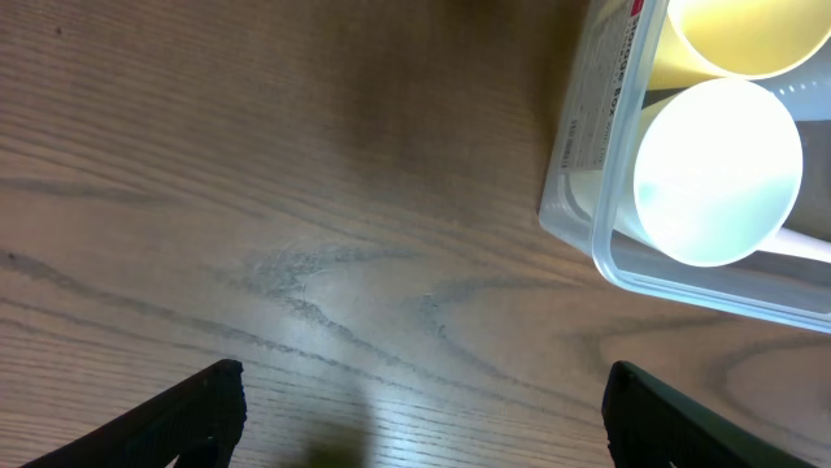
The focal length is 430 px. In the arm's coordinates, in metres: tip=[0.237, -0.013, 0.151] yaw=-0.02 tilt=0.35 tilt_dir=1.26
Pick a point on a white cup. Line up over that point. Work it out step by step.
White cup: at (714, 174)
Going straight down, the gripper lands at: (389, 261)
Offset right in the image ≈ 0.139 m
Offset up in the image ≈ 0.051 m
Image right, in the arm's axes = (cos(yaw), sin(yaw)) = (cos(-0.02), sin(-0.02)) = (1.000, -0.020)
Image up, in the arm's axes = (-sin(yaw), cos(yaw)) = (0.020, 1.000)
Move = offset right · image right + offset up · image up = 0.139 · (1.000, -0.020) + 0.051 · (0.020, 1.000) = (0.140, 0.048) m
Goal = tip + move = (0.237, -0.013) + (0.140, 0.048) = (0.377, 0.035) m
Length of the move = √(0.140² + 0.048²) = 0.148 m
Lined up before the move (within 0.02 m)? 0.148 ≥ 0.02, so no
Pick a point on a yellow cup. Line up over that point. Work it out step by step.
Yellow cup: at (745, 39)
Going straight down, the gripper lands at: (389, 261)
Offset right in the image ≈ 0.163 m
Offset up in the image ≈ 0.114 m
Image right, in the arm's axes = (cos(yaw), sin(yaw)) = (cos(-0.02), sin(-0.02)) = (1.000, -0.020)
Image up, in the arm's axes = (-sin(yaw), cos(yaw)) = (0.020, 1.000)
Move = offset right · image right + offset up · image up = 0.163 · (1.000, -0.020) + 0.114 · (0.020, 1.000) = (0.165, 0.111) m
Goal = tip + move = (0.237, -0.013) + (0.165, 0.111) = (0.402, 0.098) m
Length of the move = √(0.165² + 0.111²) = 0.199 m
Lined up before the move (within 0.02 m)? 0.199 ≥ 0.02, so no
